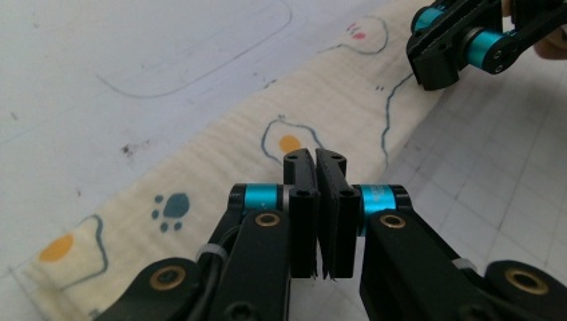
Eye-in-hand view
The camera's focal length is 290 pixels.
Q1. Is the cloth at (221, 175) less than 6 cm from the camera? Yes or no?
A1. No.

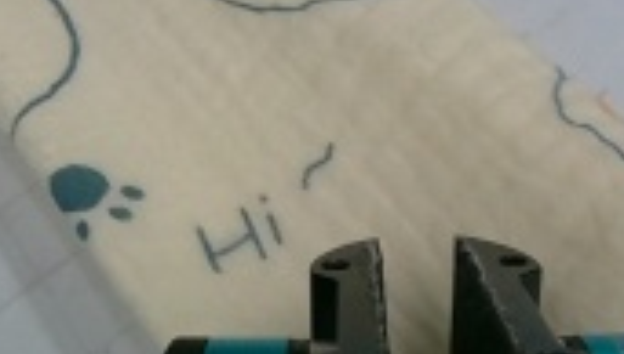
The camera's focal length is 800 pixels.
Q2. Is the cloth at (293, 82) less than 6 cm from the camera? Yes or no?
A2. No.

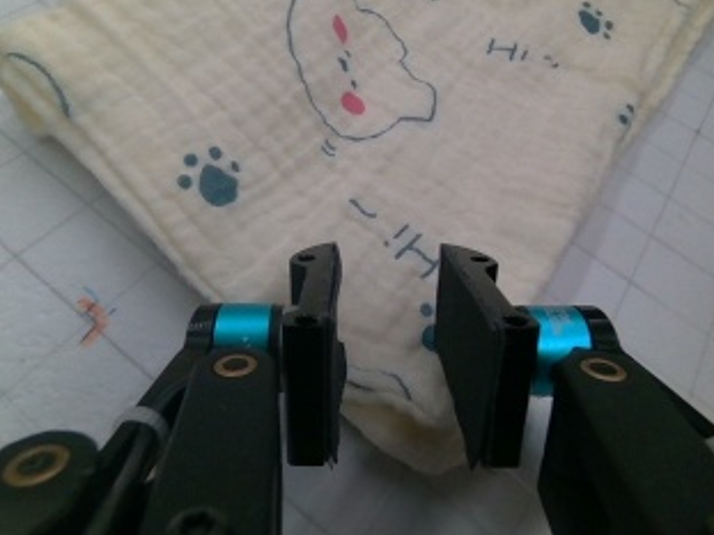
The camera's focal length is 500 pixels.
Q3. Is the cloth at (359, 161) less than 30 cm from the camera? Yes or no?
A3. Yes.

